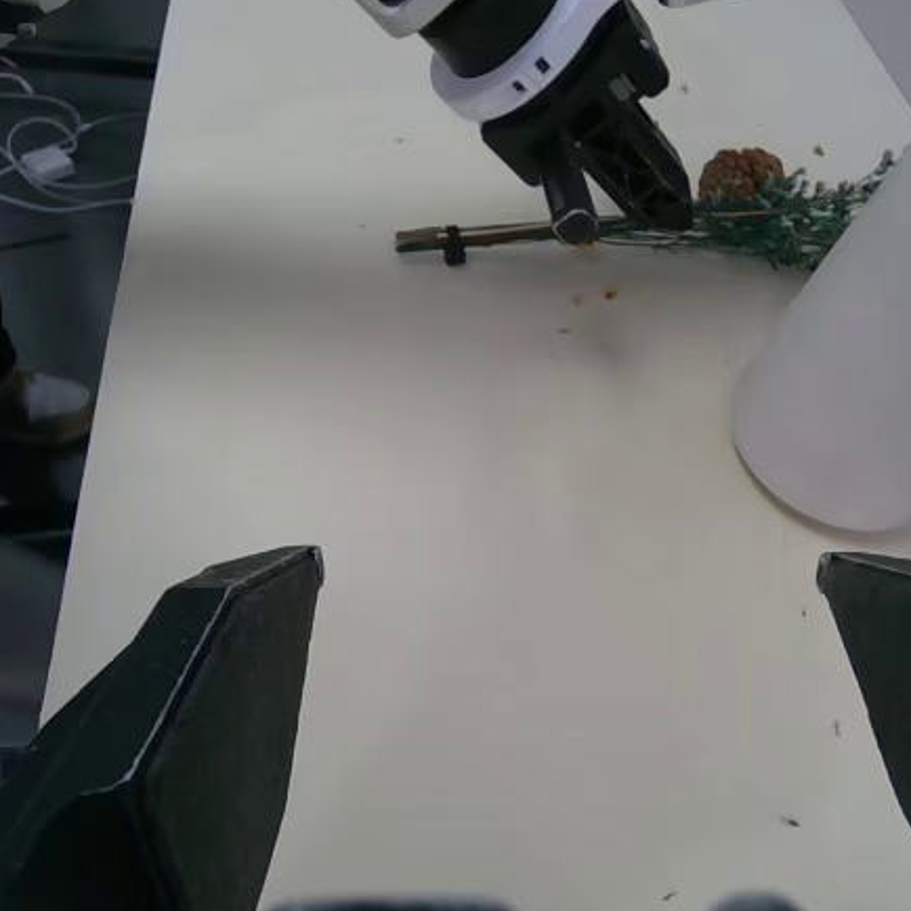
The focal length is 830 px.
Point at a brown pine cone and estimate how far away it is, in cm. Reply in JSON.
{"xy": [733, 173], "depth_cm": 35.2}
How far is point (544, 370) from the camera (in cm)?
31.1
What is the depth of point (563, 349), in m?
0.319
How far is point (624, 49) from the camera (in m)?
0.249
